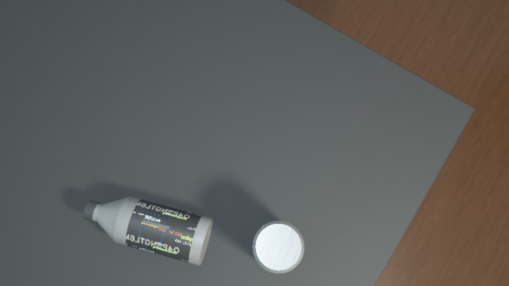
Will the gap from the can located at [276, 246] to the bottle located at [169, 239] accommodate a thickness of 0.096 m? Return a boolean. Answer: false
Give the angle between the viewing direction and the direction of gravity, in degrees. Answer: 11
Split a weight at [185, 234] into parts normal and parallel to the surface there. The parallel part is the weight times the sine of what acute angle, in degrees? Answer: 5
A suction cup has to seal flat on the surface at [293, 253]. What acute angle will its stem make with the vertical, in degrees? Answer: 0
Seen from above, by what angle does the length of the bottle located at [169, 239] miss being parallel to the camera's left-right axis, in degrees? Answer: 15
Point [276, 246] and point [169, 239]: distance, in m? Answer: 0.156
